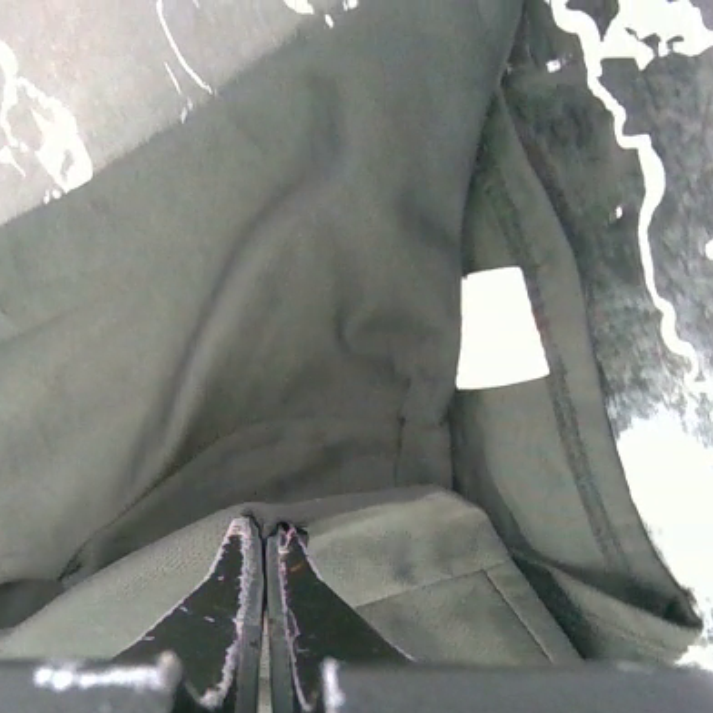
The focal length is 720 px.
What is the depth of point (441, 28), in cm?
17.5
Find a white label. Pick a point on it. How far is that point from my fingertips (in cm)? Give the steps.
Where the fingertips would meet: at (264, 537), depth ≈ 14.9 cm
White label: at (502, 350), depth ≈ 20.1 cm
Forward = object depth - fingertip depth = 20.1 - 14.9 = 5.2 cm
Right of the fingertips ≈ 6.7 cm
Down from the fingertips ≈ -4.6 cm
Total distance = √(forward² + right² + down²) = √(5.2² + 6.7² + (-4.6)²) = 9.6 cm
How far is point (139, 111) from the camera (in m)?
0.210
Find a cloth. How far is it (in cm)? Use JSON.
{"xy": [215, 335], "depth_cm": 22.9}
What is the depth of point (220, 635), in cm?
8.7
